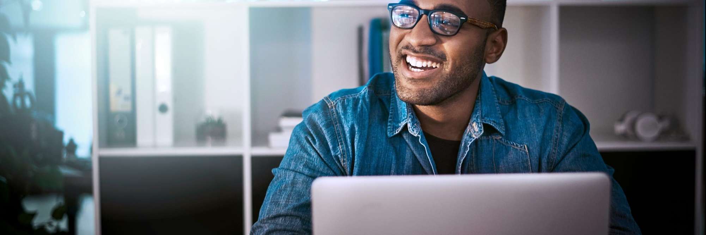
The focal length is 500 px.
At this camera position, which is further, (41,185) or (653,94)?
(653,94)

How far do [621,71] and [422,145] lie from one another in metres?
1.75

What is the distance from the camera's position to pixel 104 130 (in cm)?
212

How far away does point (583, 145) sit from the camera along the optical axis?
1.27 meters

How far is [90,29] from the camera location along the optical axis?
2.02m

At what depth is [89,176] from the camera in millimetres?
2529

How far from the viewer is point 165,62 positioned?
2.04 metres

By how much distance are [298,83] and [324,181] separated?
1.83 m

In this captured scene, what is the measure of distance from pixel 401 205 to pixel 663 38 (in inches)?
89.7

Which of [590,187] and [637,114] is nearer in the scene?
[590,187]

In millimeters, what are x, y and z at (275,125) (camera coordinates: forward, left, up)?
(2488, 387, -39)

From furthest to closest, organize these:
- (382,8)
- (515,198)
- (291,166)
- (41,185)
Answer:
(382,8), (41,185), (291,166), (515,198)

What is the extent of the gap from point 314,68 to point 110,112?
94cm

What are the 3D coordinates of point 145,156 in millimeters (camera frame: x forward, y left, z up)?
(2092, 878, -164)

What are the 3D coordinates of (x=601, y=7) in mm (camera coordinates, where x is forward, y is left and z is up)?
(2465, -1238, 549)

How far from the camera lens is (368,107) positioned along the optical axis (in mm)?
1290

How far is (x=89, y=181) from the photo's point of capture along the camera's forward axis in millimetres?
2523

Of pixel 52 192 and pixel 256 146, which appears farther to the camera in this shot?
pixel 52 192

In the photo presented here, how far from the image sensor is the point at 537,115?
51.6 inches

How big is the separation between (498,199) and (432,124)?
0.68 metres

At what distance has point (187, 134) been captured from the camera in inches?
97.3

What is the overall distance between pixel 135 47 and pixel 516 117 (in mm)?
1536

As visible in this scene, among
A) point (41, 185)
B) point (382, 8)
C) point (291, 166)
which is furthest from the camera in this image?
point (382, 8)
